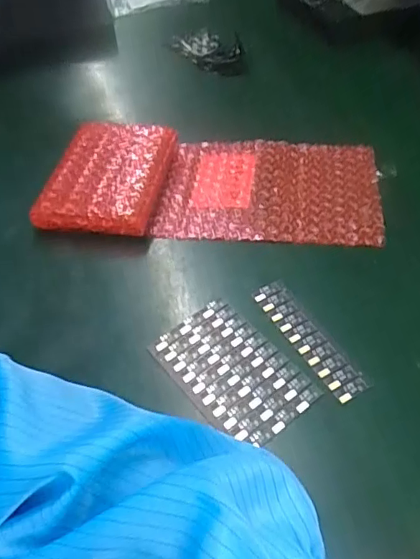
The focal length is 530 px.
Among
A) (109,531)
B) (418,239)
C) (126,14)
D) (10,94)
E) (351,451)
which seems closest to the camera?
(109,531)

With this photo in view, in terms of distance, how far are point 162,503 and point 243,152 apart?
1.124ft

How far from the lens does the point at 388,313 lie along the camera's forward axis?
36.0cm

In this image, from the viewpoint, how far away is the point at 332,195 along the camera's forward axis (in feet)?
1.43

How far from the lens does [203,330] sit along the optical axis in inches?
14.22

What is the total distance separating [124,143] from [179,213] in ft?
0.28

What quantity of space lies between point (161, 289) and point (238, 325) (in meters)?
0.07

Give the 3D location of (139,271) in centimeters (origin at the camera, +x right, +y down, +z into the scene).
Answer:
(-5.3, -0.6, 40.2)

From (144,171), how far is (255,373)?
196 millimetres

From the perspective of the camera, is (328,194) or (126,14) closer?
(328,194)

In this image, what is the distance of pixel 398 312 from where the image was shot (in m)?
0.36

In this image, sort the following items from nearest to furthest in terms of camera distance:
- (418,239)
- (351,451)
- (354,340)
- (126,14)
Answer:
(351,451) < (354,340) < (418,239) < (126,14)

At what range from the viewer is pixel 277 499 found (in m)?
0.22

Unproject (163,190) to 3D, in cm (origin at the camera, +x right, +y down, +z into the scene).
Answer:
(-4.0, -7.6, 44.8)

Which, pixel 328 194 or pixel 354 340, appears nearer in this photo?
pixel 354 340

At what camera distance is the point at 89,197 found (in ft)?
1.37

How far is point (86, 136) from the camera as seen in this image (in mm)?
478

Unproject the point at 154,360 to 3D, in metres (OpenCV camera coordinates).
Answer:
(-0.037, 0.053, 0.349)

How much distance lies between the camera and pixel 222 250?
0.41 metres

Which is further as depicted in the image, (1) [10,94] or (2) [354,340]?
(1) [10,94]

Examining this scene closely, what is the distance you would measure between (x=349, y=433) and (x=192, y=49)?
0.49 m

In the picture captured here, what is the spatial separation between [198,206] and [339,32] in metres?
0.33

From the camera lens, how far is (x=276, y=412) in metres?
0.32
